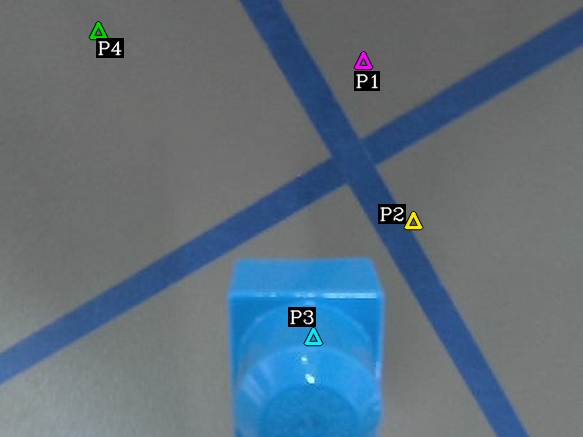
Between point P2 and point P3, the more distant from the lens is point P2.
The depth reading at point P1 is 7.4 in.
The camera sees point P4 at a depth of 7.1 in.
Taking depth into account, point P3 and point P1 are 3.8 in apart.
